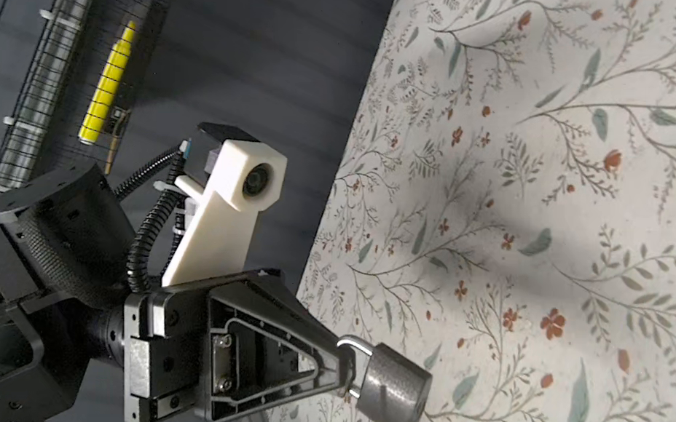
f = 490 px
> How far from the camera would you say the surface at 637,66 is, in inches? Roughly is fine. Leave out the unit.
10
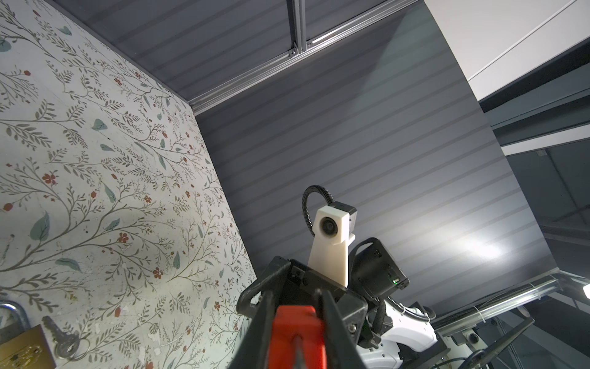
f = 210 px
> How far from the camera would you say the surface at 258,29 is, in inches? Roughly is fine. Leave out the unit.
24
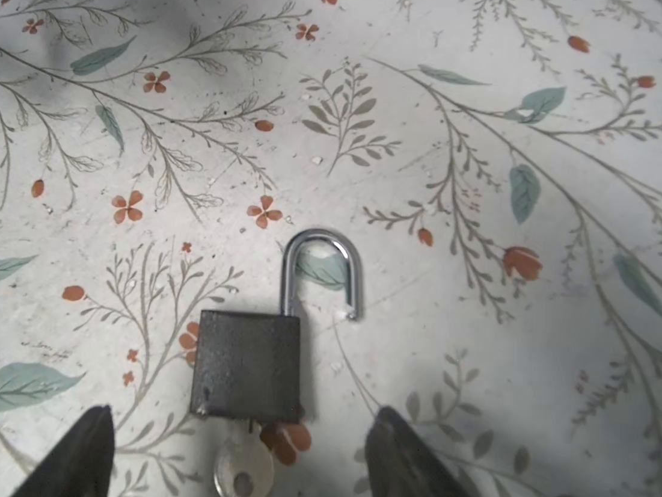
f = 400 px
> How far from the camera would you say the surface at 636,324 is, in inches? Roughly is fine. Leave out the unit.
6
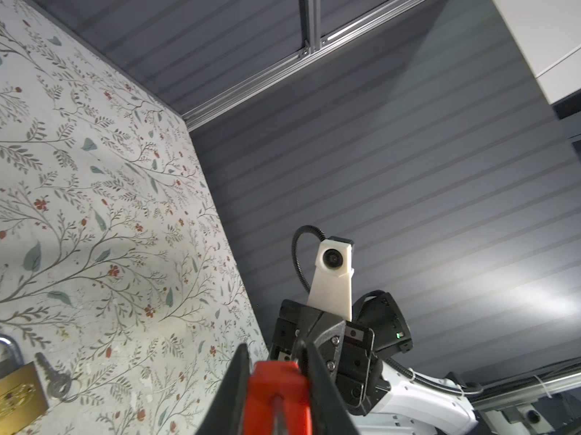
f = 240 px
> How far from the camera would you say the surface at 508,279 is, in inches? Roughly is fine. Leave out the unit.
27
